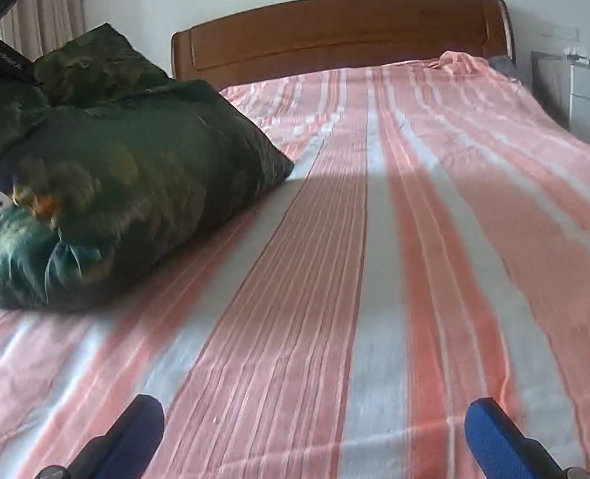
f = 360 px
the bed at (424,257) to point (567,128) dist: 151.1 centimeters.
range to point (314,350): 17.9 centimeters.
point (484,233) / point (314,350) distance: 18.3 centimeters.
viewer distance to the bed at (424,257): 24.5 centimeters.
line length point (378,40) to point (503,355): 169.0 centimeters.
